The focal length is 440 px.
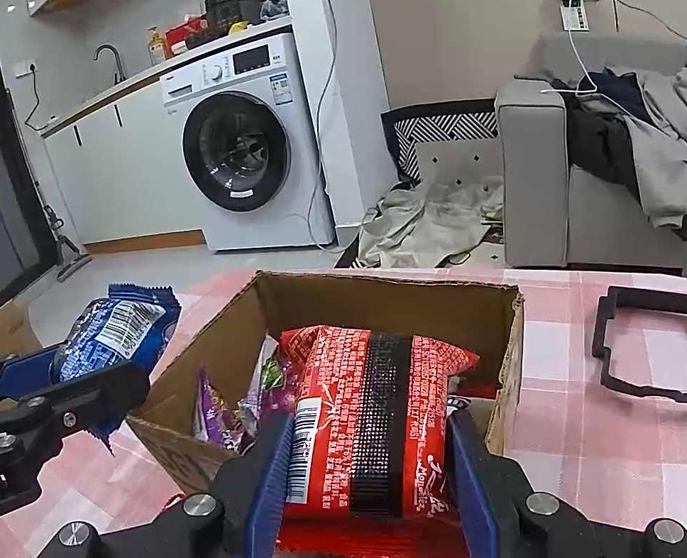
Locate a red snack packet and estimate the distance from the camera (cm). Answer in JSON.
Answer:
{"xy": [377, 408], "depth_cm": 11.1}

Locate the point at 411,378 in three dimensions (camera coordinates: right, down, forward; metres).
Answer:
(0.019, 0.028, 0.118)

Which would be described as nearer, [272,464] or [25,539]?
[272,464]

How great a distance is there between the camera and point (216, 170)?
5.467 feet

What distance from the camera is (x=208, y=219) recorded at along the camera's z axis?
186.8 cm

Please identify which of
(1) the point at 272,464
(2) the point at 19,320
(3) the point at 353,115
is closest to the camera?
(1) the point at 272,464

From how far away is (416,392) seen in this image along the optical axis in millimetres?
114

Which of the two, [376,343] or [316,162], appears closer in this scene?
[376,343]

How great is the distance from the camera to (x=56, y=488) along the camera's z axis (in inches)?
11.62

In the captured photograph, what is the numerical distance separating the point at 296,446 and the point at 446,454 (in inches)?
1.53

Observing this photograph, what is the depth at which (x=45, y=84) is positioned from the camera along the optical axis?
1975mm

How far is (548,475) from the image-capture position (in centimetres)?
22.5

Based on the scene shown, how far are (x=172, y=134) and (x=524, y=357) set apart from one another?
1786mm

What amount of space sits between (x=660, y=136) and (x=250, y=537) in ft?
4.119

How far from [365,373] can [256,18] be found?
70.43 inches

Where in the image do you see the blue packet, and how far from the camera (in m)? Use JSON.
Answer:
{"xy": [115, 330], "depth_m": 0.168}

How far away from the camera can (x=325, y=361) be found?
0.124 m

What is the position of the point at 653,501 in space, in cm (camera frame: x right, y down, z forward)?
(18.3, 12.8, 18.3)

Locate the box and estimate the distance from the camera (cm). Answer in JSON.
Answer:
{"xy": [207, 337], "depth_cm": 27.0}

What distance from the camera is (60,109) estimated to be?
2.097 meters
